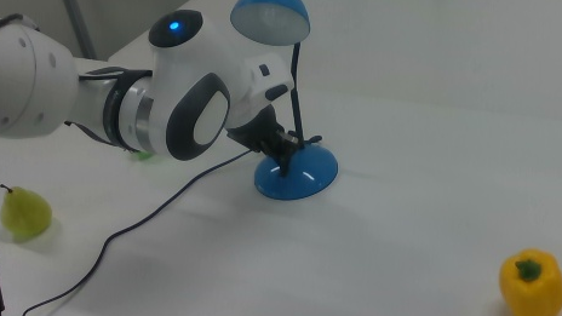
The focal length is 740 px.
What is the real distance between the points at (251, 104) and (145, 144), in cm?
15.8
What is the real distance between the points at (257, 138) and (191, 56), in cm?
20.7
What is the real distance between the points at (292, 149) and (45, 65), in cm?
46.1
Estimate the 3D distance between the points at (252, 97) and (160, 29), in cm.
15.6
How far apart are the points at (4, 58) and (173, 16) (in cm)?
28.7
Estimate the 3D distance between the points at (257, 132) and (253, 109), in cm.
5.2
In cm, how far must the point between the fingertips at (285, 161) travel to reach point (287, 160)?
2.4
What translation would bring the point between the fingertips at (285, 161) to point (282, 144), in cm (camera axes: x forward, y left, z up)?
-4.5, 0.0, 2.8
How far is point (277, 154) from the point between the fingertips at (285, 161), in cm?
5.7
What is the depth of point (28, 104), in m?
0.664
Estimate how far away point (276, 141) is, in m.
1.080
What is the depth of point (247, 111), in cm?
99.3
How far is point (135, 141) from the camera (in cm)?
89.7
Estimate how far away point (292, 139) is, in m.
1.082
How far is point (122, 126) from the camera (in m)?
0.895
